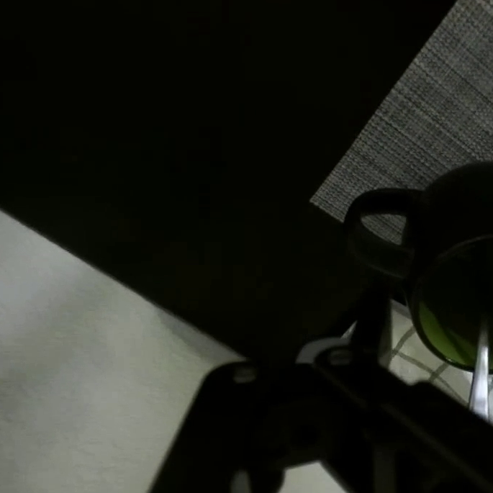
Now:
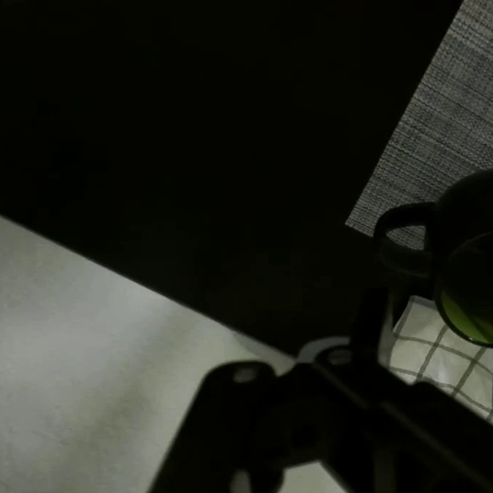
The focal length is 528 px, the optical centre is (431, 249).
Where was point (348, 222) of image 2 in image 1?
[314, 199]
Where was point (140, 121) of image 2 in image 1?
[68, 37]
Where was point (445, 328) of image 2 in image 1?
[409, 335]
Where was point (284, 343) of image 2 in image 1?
[218, 330]
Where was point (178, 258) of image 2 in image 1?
[100, 214]
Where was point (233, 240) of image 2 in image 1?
[171, 201]
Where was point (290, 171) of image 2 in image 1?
[252, 129]
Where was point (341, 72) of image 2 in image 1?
[331, 17]
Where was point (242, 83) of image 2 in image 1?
[205, 11]
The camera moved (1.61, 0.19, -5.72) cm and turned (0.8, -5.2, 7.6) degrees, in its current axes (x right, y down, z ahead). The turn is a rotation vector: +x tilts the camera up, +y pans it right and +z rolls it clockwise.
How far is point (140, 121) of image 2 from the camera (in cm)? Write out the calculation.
Match in image 1: (68, 37)
Lens distortion: small
Corrected for the turn = (68, 37) rotated by (-0.8, 5.2, -7.6) degrees = (114, 101)
Disparity in x = 114 - 140 = -26 px
Pixels from centre = 114 - 431 = -317 px
Depth = (focal length × move right - pixels from centre × move ahead) / disparity = (528 × 1.61 - (-317) × (-5.72)) / (-26) = (850.08 - 1813.24) / (-26) = -963.16 / (-26) = 37.0 cm
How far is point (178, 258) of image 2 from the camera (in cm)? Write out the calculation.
Match in image 1: (100, 214)
Lens distortion: small
Corrected for the turn = (100, 214) rotated by (-0.8, 5.2, -7.6) degrees = (162, 262)
Disparity in x = 162 - 178 = -16 px
Pixels from centre = 162 - 431 = -269 px
Depth = (focal length × move right - pixels from centre × move ahead) / disparity = (528 × 1.61 - (-269) × (-5.72)) / (-16) = (850.08 - 1538.68) / (-16) = -688.6 / (-16) = 43.0 cm
